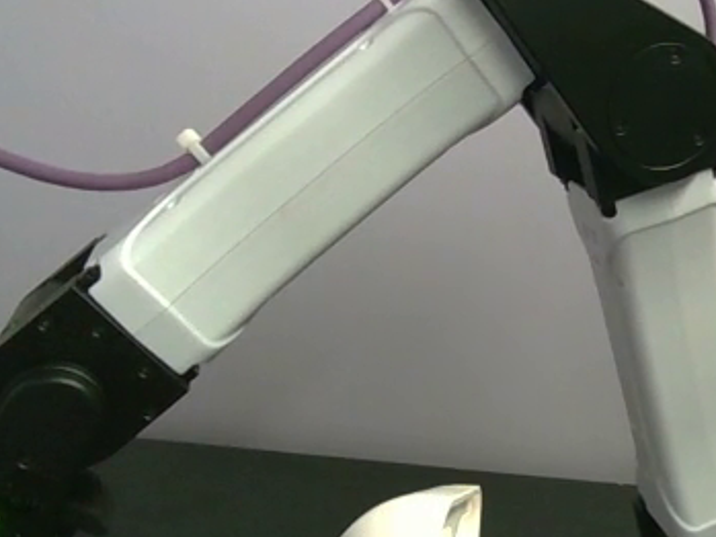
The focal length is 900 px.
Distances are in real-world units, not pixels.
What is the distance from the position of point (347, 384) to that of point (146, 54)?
34.9 cm

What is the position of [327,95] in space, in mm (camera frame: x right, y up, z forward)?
(-10, 64, 338)

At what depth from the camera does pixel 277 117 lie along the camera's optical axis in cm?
34.1

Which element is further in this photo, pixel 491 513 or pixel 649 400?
pixel 491 513

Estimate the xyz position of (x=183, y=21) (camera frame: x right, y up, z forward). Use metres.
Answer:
(-0.146, 0.215, 0.821)

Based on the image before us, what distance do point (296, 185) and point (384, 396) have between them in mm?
544

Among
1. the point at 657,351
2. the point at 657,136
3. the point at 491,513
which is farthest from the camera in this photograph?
the point at 491,513

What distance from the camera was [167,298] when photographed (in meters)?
0.346

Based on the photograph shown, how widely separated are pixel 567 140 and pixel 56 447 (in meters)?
0.231

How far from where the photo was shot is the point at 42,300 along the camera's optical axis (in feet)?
1.163

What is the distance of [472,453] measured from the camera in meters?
0.853

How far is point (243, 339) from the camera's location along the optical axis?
89.6cm

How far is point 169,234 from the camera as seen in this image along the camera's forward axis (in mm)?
344

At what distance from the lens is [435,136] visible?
345mm

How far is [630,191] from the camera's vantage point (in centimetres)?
35.2

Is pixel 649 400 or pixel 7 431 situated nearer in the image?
pixel 7 431

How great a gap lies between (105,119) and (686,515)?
25.52 inches

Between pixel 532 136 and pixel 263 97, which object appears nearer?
pixel 263 97

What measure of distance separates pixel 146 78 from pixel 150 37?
37mm

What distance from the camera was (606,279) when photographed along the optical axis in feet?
1.271

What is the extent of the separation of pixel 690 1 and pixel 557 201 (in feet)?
0.657

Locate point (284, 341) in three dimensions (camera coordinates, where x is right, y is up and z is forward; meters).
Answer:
(-0.065, -0.069, 0.881)

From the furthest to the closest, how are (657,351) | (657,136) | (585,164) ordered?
(657,351) → (585,164) → (657,136)
